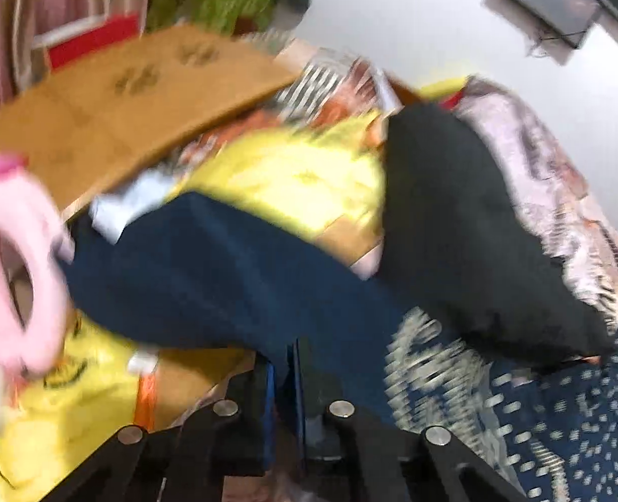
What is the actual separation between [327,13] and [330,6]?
4.4cm

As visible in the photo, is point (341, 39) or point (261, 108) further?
point (341, 39)

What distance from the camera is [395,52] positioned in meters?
1.131

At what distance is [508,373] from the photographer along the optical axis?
0.689 feet

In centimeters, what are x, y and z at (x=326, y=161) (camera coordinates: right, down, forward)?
(1.4, -7.1, 23.7)

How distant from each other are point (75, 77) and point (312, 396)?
1.884 ft

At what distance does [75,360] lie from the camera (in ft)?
0.491

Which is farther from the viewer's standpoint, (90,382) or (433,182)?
(433,182)

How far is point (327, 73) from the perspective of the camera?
705 mm

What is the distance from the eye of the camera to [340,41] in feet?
3.926

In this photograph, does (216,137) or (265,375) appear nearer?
(265,375)

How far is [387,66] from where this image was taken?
1194mm

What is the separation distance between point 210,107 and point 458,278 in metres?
0.365

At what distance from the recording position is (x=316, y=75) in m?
0.695

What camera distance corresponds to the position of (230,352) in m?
0.159

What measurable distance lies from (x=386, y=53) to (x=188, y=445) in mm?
1487

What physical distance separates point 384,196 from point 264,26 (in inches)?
55.49

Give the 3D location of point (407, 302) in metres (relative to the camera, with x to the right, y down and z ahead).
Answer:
(0.070, 0.035, 0.210)

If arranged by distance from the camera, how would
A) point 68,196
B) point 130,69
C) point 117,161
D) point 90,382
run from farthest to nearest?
point 130,69 > point 117,161 > point 68,196 > point 90,382

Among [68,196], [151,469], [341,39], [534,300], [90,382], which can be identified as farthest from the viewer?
[341,39]

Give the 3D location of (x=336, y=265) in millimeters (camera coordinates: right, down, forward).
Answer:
(16, 8, 184)

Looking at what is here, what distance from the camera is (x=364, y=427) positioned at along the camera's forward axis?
6.8 centimetres

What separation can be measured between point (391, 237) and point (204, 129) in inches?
11.60
